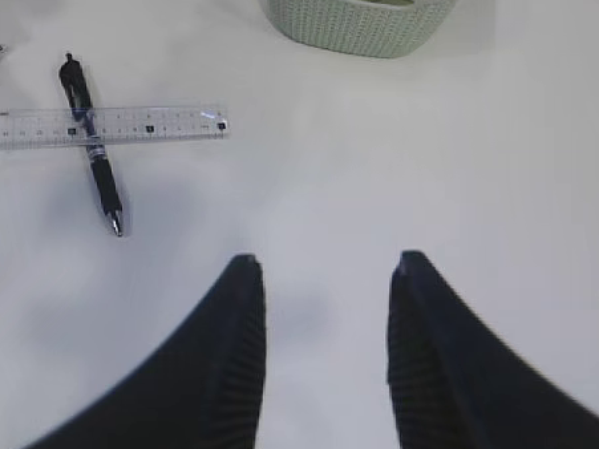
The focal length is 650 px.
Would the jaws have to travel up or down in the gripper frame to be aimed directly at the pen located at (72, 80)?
down
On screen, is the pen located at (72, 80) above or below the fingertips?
above
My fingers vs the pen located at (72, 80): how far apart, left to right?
17 centimetres to the left
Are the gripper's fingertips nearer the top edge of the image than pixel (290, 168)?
no
